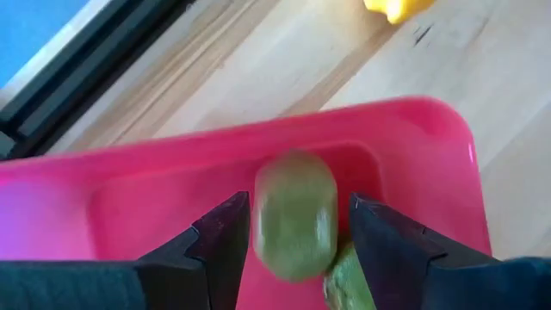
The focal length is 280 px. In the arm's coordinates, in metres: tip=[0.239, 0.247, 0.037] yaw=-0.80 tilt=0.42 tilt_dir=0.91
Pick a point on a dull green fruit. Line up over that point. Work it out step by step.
Dull green fruit: pixel (295, 215)
Going straight down, the gripper lands at: (302, 204)
Offset right in the image ~ -0.003 m
Offset up in the image ~ -0.004 m
Image right, in the arm's axes = (cos(yaw), sin(yaw)) = (cos(-0.80), sin(-0.80)) = (0.697, -0.717)
Image up, in the arm's axes = (-sin(yaw), cos(yaw)) = (0.717, 0.697)
Move = offset right * image right + offset up * image up = -0.003 * (0.697, -0.717) + (-0.004) * (0.717, 0.697) = (-0.005, -0.001) m
New position = tip + move = (0.239, 0.247) + (-0.005, -0.001) = (0.234, 0.246) m
Length of the move = sqrt((-0.005)**2 + (-0.001)**2) = 0.005 m
Lined up already (within 0.02 m)? 0.005 < 0.02, so yes
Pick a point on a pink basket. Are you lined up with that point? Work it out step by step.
Pink basket: pixel (414, 138)
Going straight down, the gripper lands at: (302, 204)
Offset right in the image ~ 0.061 m
Offset up in the image ~ 0.033 m
Image right, in the arm's axes = (cos(yaw), sin(yaw)) = (cos(-0.80), sin(-0.80)) = (0.697, -0.717)
Image up, in the arm's axes = (-sin(yaw), cos(yaw)) = (0.717, 0.697)
Move = offset right * image right + offset up * image up = 0.061 * (0.697, -0.717) + 0.033 * (0.717, 0.697) = (0.066, -0.021) m
New position = tip + move = (0.239, 0.247) + (0.066, -0.021) = (0.305, 0.226) m
Length of the move = sqrt(0.066**2 + (-0.021)**2) = 0.069 m
Lined up (within 0.02 m)? 0.069 >= 0.02, so no
